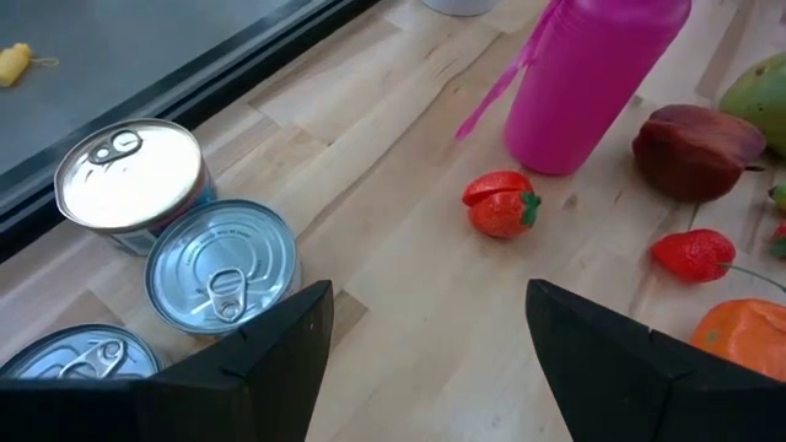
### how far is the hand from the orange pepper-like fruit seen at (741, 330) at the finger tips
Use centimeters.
The separation between the fingertips and the orange pepper-like fruit seen at (741, 330) measures 21.1 cm.

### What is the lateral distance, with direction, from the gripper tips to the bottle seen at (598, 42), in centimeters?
In the left-right direction, the bottle seen at (598, 42) is displaced from the claw by 10.1 cm to the right.

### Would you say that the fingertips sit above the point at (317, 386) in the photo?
Yes.

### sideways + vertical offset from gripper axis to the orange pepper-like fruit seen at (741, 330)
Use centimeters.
The in-plane displacement from the gripper axis to the orange pepper-like fruit seen at (741, 330) amounts to 17.8 cm to the right and 7.2 cm down.

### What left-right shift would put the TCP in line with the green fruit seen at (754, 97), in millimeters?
The left/right displacement of the green fruit seen at (754, 97) relative to the tool tip is 282 mm to the right.

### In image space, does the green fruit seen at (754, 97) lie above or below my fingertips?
In the photo, the green fruit seen at (754, 97) is above the fingertips.

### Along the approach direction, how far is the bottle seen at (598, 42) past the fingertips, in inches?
Only counting the approach direction, the bottle seen at (598, 42) is forward of the fingertip plane by 5.6 in.

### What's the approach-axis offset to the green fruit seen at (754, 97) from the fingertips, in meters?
Along the gripper's pointing direction, the green fruit seen at (754, 97) lies ahead of the fingertips by 0.243 m.

